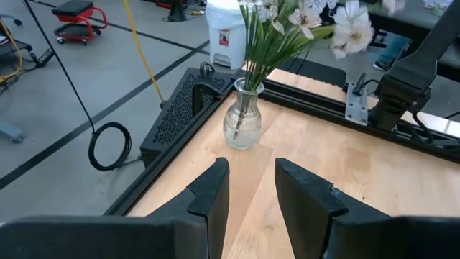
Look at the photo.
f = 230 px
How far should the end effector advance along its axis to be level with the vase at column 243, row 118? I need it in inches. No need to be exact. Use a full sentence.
In the gripper's forward direction, the gap from the tips to the vase at column 243, row 118 measures 12in.
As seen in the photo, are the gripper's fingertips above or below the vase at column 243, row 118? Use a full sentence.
The gripper's fingertips appear below the vase at column 243, row 118 in the photo.
